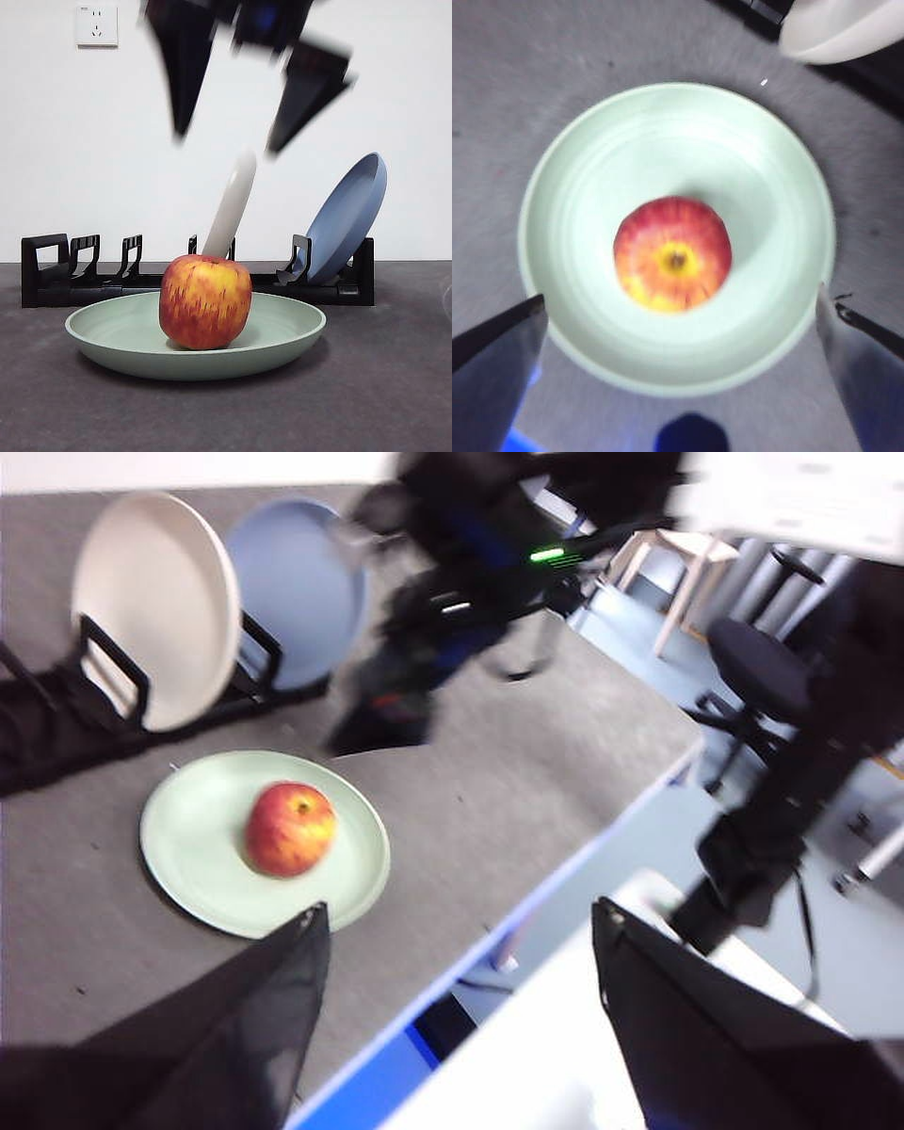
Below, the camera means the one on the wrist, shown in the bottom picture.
lateral gap to the apple at (292,828) (centimetres)	13.6 left
the apple at (292,828) camera depth (centimetres)	51.7
